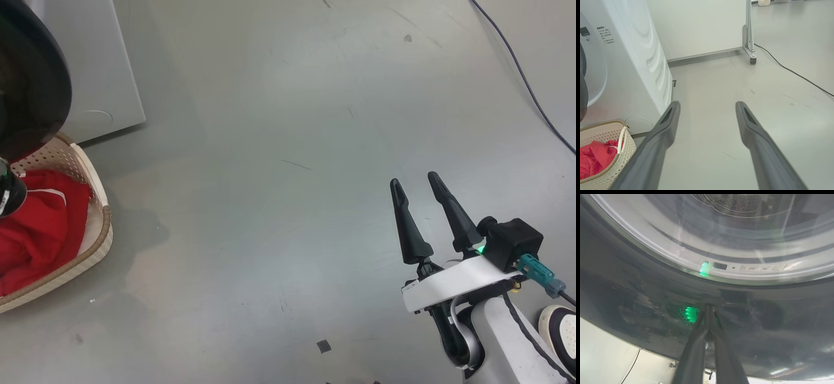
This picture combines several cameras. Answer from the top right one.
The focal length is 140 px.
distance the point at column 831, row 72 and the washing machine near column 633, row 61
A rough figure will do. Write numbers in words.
one hundred twelve centimetres
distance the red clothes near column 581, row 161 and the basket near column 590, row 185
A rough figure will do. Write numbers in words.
fifteen centimetres
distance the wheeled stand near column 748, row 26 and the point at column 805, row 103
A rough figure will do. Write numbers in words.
seventy-three centimetres
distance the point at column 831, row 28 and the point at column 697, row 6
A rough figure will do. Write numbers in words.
one hundred forty-six centimetres
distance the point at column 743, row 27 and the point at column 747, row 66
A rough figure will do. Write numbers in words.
thirty centimetres
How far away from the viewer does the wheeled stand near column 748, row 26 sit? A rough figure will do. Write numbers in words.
one hundred fourteen centimetres
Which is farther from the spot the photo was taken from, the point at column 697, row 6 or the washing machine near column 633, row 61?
the point at column 697, row 6
